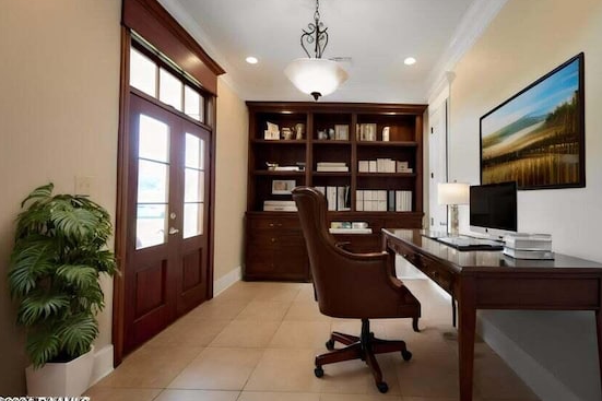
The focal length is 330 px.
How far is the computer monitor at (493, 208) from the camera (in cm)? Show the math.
Endpoints: (493, 183), (493, 235)
Physical size ≈ 29.9 cm
Apparent size = 235 - 183 = 52 px
Distance = focal length × physical size / apparent size = 330 × 29.9 / 52 = 189.8 cm
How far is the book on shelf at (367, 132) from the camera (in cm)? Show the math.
Endpoints: (356, 131), (377, 131)
Physical size ≈ 29.8 cm
Apparent size = 377 - 356 = 21 px
Distance = focal length × physical size / apparent size = 330 × 29.8 / 21 = 468.3 cm
